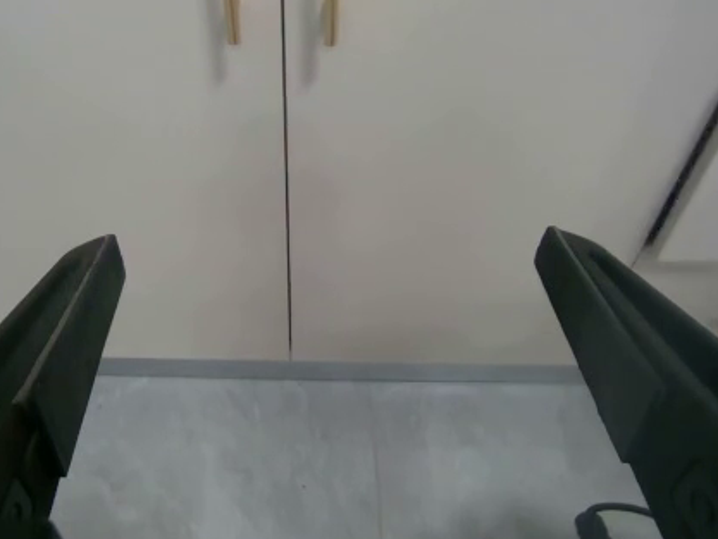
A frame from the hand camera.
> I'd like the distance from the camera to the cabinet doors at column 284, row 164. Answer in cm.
I'd estimate 51.9 centimeters.
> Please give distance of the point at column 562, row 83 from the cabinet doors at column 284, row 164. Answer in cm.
Estimated: 25.0 centimeters.
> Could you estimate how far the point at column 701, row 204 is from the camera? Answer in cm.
That's 60.1 centimeters.
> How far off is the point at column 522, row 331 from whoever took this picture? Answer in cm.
About 71.0 centimeters.
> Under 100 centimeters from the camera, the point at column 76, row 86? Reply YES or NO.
YES
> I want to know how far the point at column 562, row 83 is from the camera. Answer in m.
The camera is 0.496 meters from the point at column 562, row 83.
